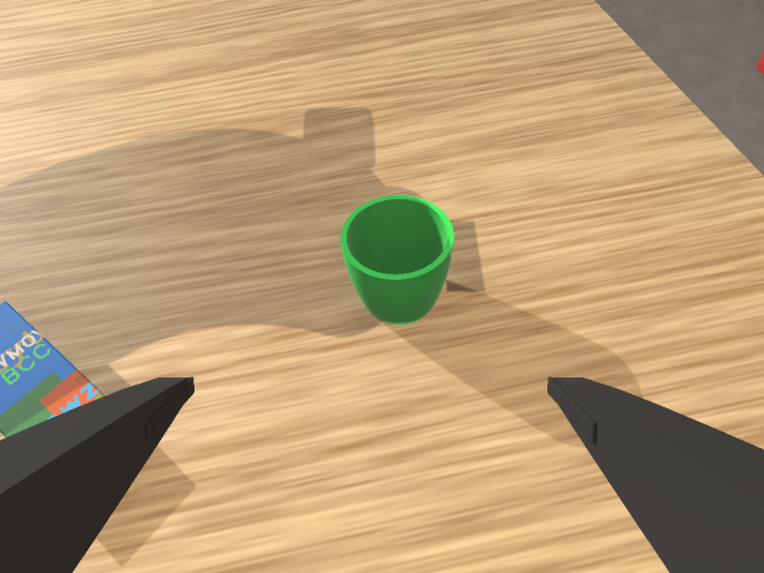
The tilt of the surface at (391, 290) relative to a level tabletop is 87°.
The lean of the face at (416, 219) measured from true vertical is 4°.
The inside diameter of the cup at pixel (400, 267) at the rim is 5 centimetres.
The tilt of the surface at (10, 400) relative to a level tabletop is 0°.
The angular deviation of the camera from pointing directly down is 37°.
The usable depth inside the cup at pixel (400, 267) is 5 centimetres.
